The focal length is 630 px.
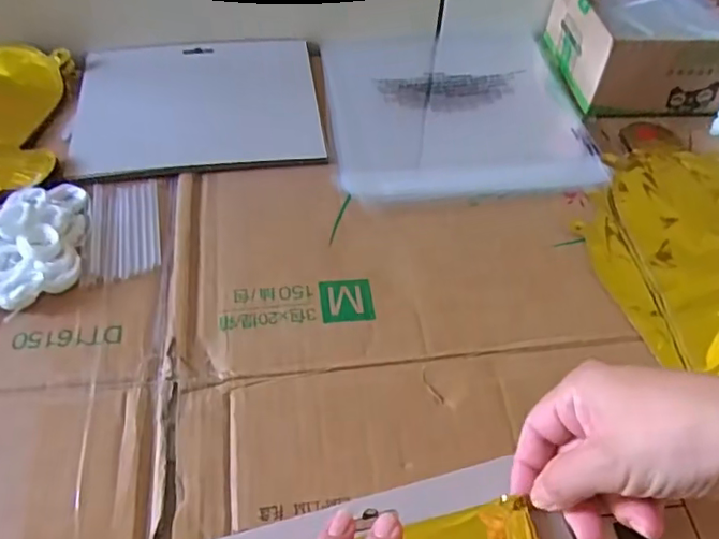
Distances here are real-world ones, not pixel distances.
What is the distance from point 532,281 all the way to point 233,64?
13.09 inches

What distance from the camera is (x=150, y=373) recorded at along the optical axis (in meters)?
0.37

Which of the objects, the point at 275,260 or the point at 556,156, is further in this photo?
the point at 556,156

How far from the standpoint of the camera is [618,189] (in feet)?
1.58

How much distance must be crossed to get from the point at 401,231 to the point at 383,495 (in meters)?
0.19

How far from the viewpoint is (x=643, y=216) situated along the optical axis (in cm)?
46.5

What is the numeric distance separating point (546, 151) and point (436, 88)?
11.8 cm

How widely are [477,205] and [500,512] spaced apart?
230 millimetres

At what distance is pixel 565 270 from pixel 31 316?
35.0 centimetres

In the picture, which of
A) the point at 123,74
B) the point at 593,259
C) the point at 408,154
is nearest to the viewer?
the point at 593,259

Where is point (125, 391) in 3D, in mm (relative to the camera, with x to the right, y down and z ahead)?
(-136, 70, 364)

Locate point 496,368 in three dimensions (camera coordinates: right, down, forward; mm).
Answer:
(83, 60, 381)

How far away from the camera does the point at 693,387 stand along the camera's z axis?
267mm

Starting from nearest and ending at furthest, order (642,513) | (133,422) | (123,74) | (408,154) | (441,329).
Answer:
(642,513)
(133,422)
(441,329)
(408,154)
(123,74)

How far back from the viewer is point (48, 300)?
0.40 metres

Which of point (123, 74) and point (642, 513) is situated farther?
point (123, 74)

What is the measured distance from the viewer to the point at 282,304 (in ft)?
1.33

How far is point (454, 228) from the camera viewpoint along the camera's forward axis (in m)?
0.45

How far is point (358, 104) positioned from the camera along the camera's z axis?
0.54m

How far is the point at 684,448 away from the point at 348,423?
0.562ft

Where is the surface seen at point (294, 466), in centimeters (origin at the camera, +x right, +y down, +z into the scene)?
(-3.5, 10.7, 34.2)

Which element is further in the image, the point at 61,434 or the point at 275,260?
the point at 275,260

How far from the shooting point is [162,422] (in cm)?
35.5
